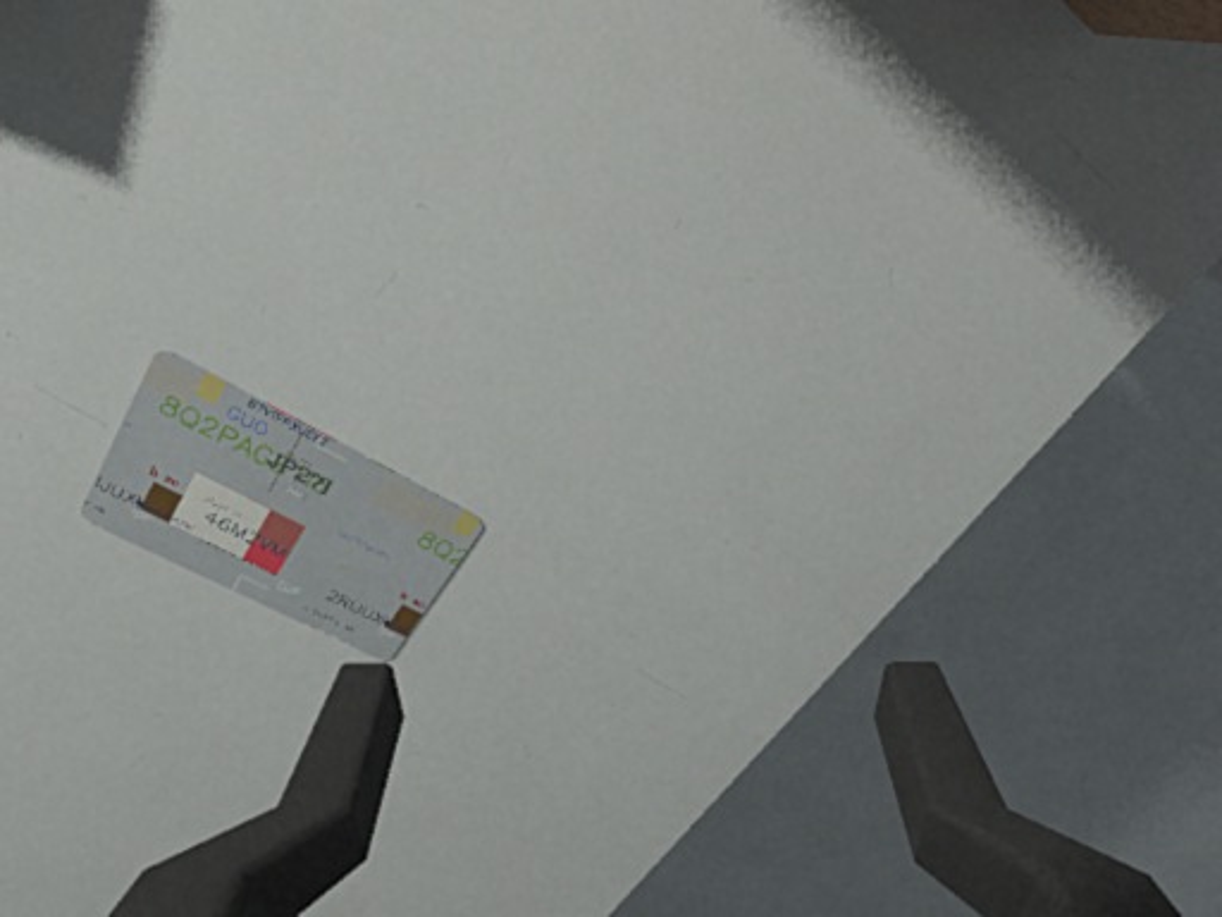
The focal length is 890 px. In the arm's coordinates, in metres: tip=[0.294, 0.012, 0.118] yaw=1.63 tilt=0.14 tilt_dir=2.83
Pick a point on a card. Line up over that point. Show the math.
Card: at (275, 509)
Spot straight below the gripper: (615, 420)
Error right in the image ~ -0.085 m
Error up in the image ~ -0.021 m
Image right, in the arm's axes = (cos(yaw), sin(yaw)) = (cos(1.63), sin(1.63)) = (-0.059, 0.998)
Image up, in the arm's axes = (-sin(yaw), cos(yaw)) = (-0.998, -0.059)
Move = error right * image right + error up * image up = -0.085 * (-0.059, 0.998) + (-0.021) * (-0.998, -0.059) = (0.026, -0.084) m
Goal = tip + move = (0.294, 0.012) + (0.026, -0.084) = (0.320, -0.072) m
Length of the move = sqrt(0.026**2 + (-0.084)**2) = 0.088 m
Lined up before the move (within 0.02 m)? 0.088 >= 0.02, so no
